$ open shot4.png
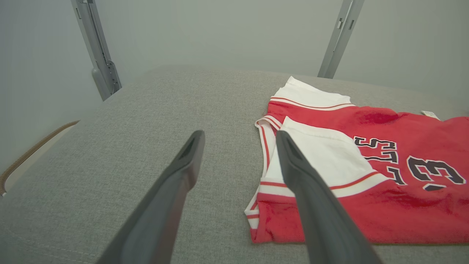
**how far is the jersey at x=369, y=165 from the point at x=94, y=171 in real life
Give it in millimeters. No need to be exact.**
That's roughly 344 mm.

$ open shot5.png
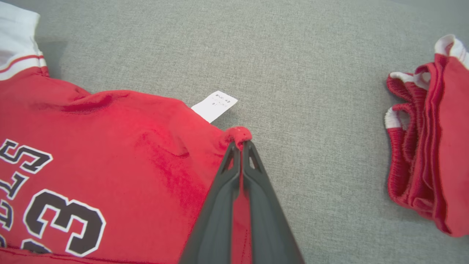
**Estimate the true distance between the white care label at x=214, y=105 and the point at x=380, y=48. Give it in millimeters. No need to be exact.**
Best guess: 214 mm.

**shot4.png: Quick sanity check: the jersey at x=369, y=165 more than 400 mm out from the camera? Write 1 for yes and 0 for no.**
0

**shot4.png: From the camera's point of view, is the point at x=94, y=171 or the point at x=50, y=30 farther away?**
The point at x=50, y=30 lies farther out.

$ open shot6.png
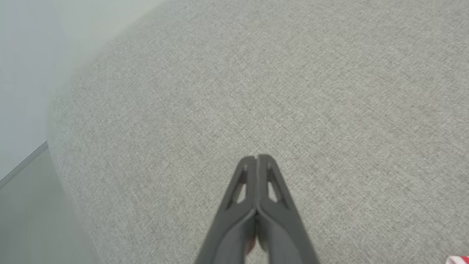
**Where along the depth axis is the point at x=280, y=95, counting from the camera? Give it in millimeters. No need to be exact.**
252 mm, roughly.

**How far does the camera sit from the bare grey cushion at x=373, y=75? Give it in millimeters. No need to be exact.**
236 mm from the camera.

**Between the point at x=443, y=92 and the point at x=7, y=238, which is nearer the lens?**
The point at x=443, y=92 is closer.

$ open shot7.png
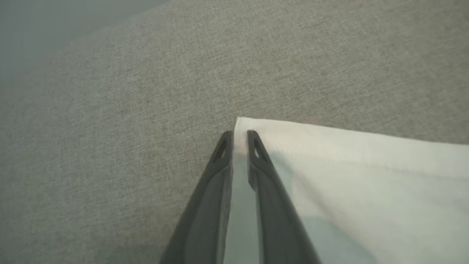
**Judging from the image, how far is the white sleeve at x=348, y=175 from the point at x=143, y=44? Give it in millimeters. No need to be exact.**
Around 161 mm.

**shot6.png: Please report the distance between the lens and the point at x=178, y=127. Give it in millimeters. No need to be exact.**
271 mm.

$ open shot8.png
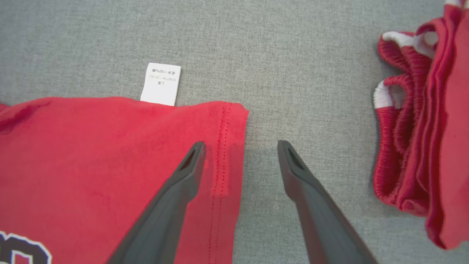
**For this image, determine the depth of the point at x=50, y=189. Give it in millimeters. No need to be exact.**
It's 122 mm away.

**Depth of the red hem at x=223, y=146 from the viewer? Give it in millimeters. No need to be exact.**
Close to 122 mm.

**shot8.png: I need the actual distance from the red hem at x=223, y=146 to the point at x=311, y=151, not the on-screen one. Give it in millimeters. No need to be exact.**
Straight line: 69 mm.

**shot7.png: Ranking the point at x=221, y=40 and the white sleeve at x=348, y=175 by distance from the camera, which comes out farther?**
Looks like the point at x=221, y=40.

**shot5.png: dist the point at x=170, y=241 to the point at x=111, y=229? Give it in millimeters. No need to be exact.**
~53 mm

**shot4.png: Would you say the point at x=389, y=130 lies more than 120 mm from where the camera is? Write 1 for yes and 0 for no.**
1

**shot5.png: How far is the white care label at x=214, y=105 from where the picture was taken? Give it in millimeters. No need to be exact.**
Close to 173 mm.

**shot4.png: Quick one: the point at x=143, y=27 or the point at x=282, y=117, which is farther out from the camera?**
The point at x=143, y=27.

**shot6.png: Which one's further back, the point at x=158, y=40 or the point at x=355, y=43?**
The point at x=158, y=40 lies farther out.

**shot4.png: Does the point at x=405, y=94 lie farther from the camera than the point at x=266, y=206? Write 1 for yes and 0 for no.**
1

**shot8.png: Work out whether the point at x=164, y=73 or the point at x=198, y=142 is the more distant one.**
The point at x=164, y=73 is deeper.

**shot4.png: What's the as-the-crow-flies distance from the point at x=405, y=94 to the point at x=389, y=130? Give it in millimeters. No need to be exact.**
That's roughly 256 mm.

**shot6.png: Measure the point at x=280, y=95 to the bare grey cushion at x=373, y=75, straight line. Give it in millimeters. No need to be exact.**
Looks like 75 mm.

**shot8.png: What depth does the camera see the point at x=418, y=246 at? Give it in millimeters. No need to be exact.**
That's 136 mm.

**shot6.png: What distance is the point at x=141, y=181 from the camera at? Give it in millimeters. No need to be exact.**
Depth: 261 mm.

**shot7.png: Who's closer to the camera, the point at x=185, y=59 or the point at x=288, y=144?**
the point at x=288, y=144

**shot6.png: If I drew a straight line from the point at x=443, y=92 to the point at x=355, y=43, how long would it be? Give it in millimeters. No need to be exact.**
Around 82 mm.

